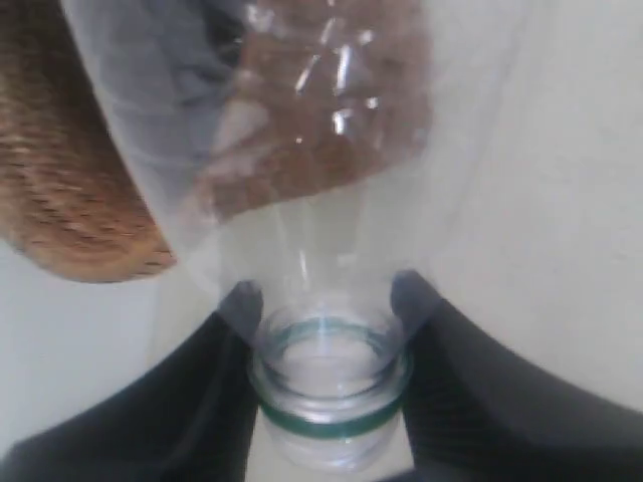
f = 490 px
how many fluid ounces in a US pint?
A US pint is 16 US fluid ounces.
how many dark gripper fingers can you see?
There are two dark gripper fingers.
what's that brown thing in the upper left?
It looks like a round woven basket, partly out of frame.
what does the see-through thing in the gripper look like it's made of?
Clear plastic
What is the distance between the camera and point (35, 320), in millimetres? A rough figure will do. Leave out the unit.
429
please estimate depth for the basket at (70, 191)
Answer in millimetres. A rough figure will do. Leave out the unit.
288
